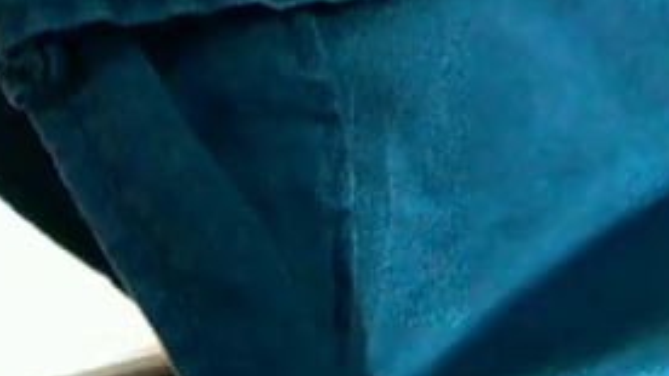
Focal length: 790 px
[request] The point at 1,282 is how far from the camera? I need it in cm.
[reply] Approx. 23.8 cm
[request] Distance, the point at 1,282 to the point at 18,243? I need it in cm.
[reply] Approx. 1.4 cm
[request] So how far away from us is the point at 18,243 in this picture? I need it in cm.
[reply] Approx. 23.5 cm
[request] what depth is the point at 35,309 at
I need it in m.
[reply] Approx. 0.249 m
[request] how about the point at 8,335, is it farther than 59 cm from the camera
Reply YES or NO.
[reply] NO
